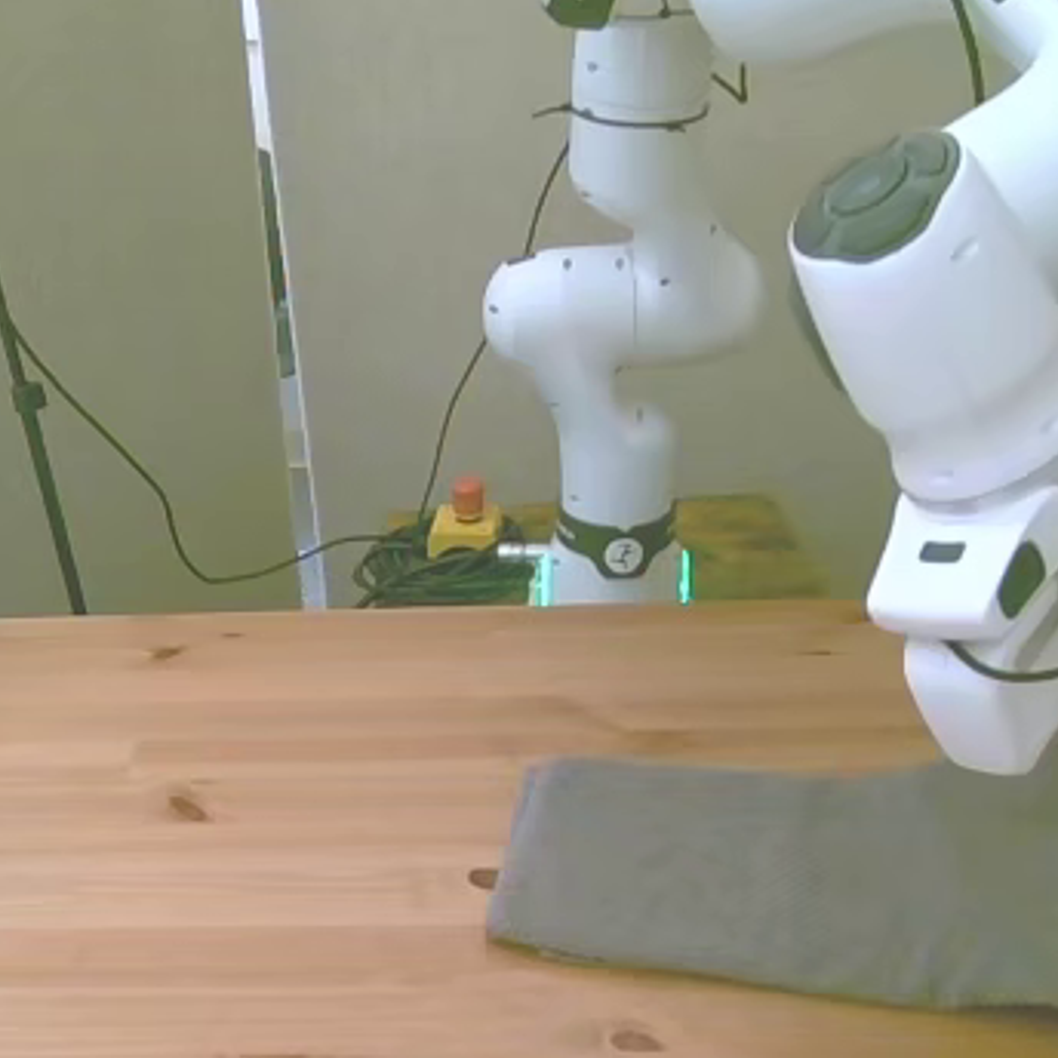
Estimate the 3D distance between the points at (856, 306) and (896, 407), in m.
0.048
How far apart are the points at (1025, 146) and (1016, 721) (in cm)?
24.5
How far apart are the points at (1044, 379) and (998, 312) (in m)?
0.041
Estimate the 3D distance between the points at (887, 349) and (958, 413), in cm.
4.1
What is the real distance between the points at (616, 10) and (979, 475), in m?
0.487
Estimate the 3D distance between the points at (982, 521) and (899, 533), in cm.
4.2
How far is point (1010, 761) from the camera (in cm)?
54.6
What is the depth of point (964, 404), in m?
0.487
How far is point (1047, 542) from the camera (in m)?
0.511
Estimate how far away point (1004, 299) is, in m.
0.467
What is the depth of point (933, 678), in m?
0.542
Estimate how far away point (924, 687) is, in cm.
55.0
